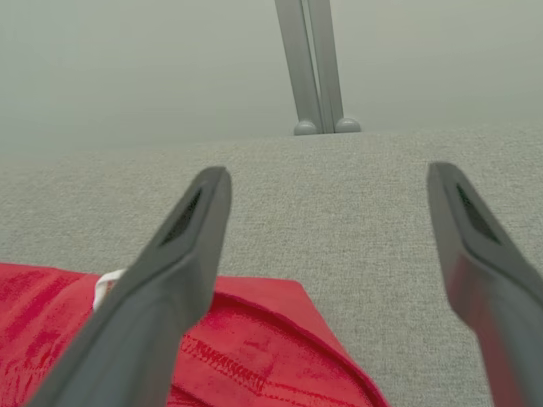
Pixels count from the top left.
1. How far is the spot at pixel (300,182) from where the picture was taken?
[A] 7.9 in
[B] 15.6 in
[B]
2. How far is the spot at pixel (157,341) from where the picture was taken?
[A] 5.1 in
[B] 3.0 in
[B]
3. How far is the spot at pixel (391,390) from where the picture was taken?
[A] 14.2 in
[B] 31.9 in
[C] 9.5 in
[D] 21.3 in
[C]
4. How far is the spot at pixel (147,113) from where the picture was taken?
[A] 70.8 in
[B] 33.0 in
[B]
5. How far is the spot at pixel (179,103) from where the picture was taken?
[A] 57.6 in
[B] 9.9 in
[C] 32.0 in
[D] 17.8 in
[C]
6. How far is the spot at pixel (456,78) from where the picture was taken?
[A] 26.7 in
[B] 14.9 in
[A]
